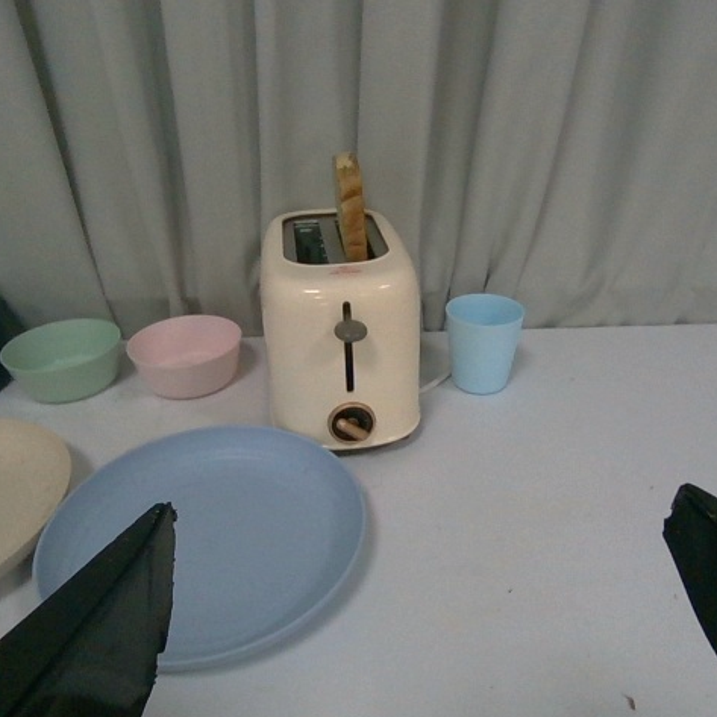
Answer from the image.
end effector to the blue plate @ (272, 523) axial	26 centimetres.
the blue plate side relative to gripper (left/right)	Left.
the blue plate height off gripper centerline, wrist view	26 centimetres down.
